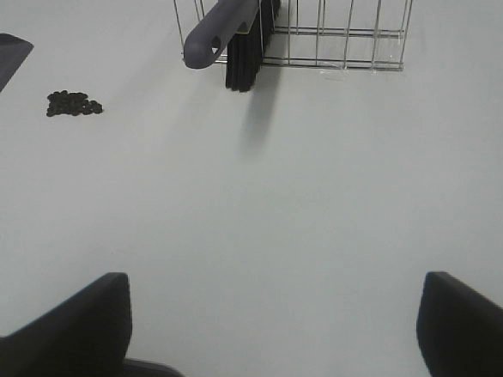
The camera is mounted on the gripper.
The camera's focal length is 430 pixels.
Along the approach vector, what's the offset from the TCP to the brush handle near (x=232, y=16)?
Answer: It's 14.6 in.
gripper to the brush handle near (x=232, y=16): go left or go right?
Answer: Hmm, left.
